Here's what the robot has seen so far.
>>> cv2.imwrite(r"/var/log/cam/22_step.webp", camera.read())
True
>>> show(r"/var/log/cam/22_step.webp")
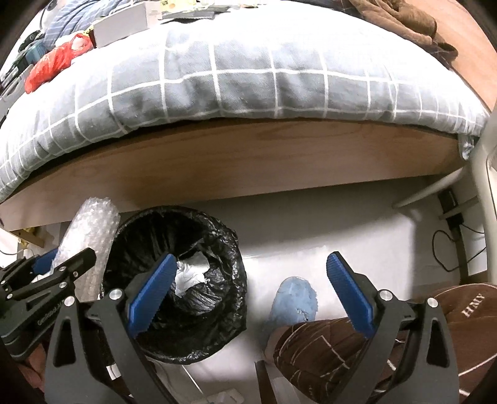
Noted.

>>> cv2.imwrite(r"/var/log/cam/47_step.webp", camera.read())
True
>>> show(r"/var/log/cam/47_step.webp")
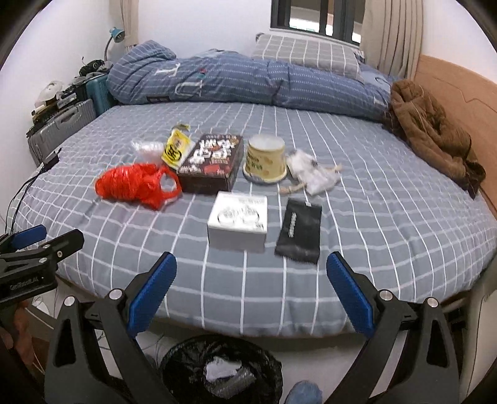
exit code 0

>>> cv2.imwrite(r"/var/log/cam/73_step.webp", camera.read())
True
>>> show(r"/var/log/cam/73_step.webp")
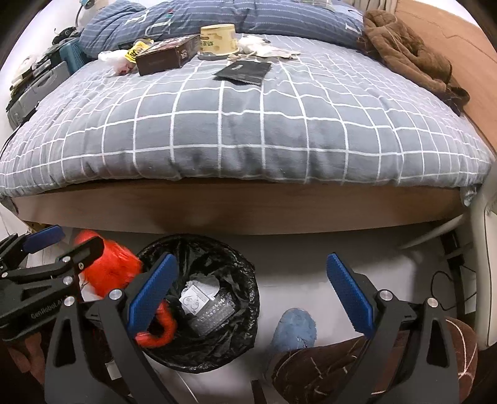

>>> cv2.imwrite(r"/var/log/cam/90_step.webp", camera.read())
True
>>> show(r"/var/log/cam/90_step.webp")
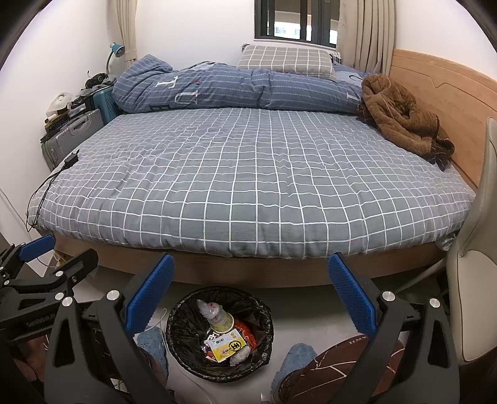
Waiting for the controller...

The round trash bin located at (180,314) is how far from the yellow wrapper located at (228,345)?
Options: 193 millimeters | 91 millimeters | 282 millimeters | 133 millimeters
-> 193 millimeters
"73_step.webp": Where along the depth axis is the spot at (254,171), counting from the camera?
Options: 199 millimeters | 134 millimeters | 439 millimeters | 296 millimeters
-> 199 millimeters
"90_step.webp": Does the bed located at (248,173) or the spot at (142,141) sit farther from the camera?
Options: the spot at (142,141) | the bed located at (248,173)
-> the spot at (142,141)
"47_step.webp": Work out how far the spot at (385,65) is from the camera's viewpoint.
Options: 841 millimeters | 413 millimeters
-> 841 millimeters
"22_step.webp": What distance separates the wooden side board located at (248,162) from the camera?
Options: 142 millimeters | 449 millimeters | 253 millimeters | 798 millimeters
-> 253 millimeters
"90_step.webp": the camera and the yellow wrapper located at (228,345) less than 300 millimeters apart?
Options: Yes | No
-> No
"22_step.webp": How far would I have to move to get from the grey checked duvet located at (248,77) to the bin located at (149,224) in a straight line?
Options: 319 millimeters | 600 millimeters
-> 319 millimeters
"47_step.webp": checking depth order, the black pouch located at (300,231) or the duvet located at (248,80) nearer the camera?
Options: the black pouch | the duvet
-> the black pouch
